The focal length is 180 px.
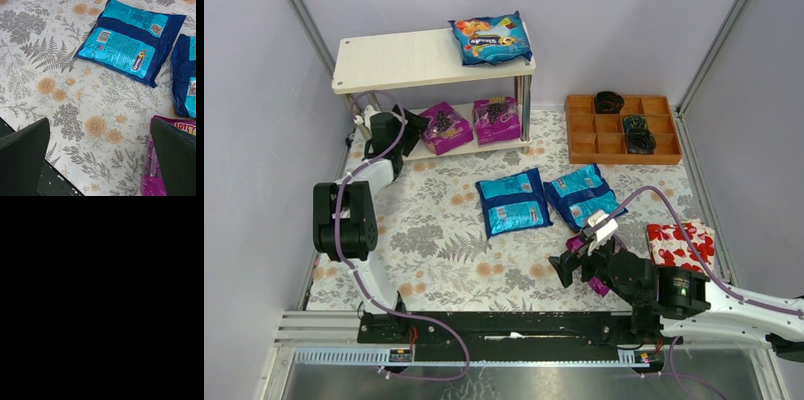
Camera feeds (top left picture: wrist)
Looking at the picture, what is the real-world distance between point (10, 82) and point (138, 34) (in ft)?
1.023

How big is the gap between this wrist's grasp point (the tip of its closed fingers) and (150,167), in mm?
160

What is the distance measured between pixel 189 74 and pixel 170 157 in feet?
0.873

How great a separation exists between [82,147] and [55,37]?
0.281 meters

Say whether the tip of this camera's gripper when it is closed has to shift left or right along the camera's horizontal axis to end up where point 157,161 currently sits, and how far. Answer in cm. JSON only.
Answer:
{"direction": "right", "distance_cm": 8.5}

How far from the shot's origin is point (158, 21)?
0.412 m

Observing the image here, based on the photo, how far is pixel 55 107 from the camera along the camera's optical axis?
1.235ft

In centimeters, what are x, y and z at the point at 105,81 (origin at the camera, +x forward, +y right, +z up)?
(38.8, 1.7, 3.7)

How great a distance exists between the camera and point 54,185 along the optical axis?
0.318 m

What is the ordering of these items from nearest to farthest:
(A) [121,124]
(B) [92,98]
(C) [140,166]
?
(C) [140,166]
(A) [121,124]
(B) [92,98]

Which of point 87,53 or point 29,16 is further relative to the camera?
point 29,16

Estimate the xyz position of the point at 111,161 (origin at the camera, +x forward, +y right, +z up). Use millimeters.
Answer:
(324, 25, -118)

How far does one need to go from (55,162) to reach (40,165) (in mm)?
222

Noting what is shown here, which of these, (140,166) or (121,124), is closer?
(140,166)

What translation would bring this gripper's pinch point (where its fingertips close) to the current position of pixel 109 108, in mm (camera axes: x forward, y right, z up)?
(214, 21, -1)

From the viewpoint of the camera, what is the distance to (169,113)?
34.7cm

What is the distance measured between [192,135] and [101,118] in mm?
261

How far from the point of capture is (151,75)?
355 mm

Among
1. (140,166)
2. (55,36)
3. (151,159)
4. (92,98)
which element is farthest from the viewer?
(55,36)

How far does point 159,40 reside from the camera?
38.8 cm

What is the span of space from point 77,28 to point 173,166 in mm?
425

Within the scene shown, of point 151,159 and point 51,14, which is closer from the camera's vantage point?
point 151,159

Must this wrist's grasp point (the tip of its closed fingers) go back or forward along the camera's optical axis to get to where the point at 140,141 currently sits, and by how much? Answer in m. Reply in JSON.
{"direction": "forward", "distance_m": 0.183}

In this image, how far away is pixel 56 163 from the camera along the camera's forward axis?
33.3 centimetres

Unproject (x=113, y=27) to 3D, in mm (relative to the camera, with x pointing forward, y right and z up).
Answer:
(390, 35, 156)

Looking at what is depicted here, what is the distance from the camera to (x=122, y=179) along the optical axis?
311 millimetres

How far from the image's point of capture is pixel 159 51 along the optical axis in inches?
14.71
